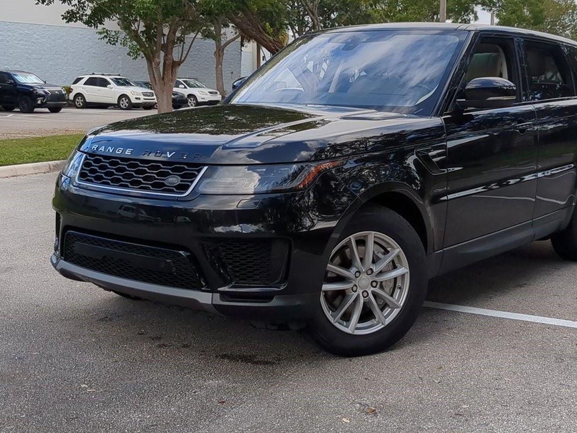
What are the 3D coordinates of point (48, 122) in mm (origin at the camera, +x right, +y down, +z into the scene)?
(-7509, -2959, 26234)

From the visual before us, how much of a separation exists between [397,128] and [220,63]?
137 feet

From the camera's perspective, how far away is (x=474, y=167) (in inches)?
193

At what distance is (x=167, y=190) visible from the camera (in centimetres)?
399

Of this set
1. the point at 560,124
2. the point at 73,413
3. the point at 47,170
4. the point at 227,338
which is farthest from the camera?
the point at 47,170

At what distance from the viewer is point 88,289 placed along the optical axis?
224 inches

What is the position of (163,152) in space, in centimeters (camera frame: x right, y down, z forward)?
(-61, -31, 405)

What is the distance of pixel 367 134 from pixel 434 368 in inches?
49.0

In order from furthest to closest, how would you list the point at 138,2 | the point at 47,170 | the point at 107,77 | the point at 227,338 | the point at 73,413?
the point at 107,77
the point at 138,2
the point at 47,170
the point at 227,338
the point at 73,413

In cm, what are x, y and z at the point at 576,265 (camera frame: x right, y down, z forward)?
(230, 39, 654)

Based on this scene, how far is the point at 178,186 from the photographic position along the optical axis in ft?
13.0

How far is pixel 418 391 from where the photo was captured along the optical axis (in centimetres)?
392

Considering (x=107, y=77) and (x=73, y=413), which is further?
(x=107, y=77)

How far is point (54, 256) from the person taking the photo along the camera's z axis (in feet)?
15.2

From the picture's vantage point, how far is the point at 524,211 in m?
5.52

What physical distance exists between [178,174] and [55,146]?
11.5m

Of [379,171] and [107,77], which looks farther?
[107,77]

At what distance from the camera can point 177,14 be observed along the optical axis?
734 inches

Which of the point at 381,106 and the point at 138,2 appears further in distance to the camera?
the point at 138,2

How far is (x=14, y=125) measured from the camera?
77.9 feet

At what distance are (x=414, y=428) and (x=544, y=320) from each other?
187cm

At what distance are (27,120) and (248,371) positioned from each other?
2460 cm

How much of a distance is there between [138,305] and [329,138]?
75.7 inches
